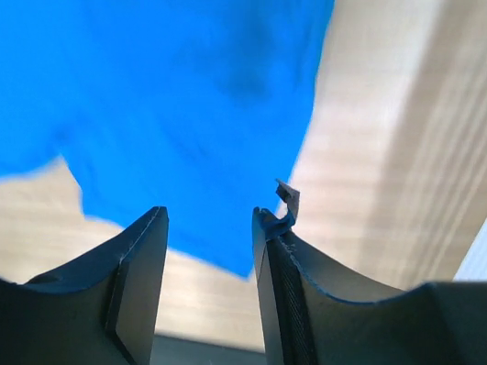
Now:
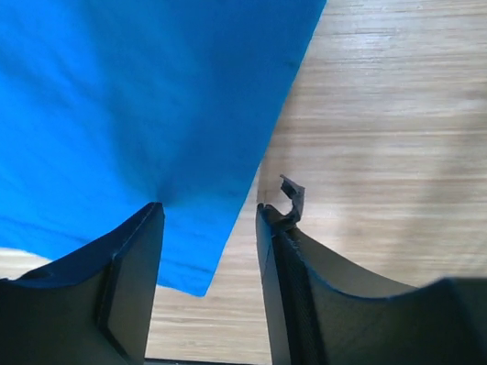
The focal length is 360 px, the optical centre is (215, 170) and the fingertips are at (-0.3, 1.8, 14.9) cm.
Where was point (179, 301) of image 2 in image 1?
[228, 285]
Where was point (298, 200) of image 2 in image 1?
[293, 204]
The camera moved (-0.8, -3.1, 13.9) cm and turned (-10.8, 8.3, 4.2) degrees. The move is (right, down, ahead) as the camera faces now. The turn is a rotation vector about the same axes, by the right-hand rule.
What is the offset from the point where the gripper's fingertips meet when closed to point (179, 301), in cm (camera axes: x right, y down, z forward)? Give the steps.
Same point in image 1: (228, 285)
Lens distortion: small
Corrected for the turn = (228, 285) rotated by (10.8, -8.3, -4.2) degrees = (182, 215)
Disparity in y = 215 - 301 = -86 px
Pixels from centre = 215 - 170 = 45 px
Depth = (focal length × move down - pixels from centre × move ahead) / disparity = (360 × (-3.1) - 45 × 13.9) / (-86) = (-1116 - 625.5) / (-86) = -1741.5 / (-86) = 20.2 cm
Right of the camera = (x - centre x) × depth / focal length = (179 - 215) × 20.2 / 360 = -2.0 cm
Down from the camera = (y - centre y) × depth / focal length = (301 - 170) × 20.2 / 360 = 7.4 cm
Offset = (right, down, depth) - fingertips = (-2.0, 7.4, 20.2) - (-0.3, 1.8, 14.9) = (-1.7, 5.6, 5.3) cm
Between the fingers? no
